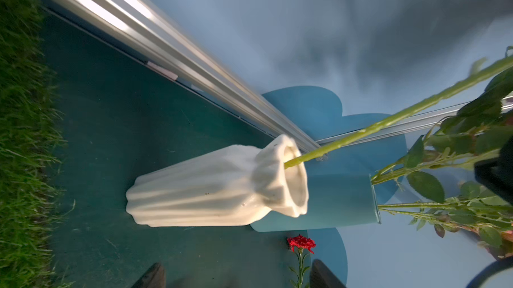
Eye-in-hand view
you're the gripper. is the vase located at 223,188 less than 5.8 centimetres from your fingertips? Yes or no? Yes
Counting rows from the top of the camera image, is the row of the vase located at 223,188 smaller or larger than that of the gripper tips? Smaller
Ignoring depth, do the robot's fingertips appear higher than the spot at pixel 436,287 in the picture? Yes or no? Yes
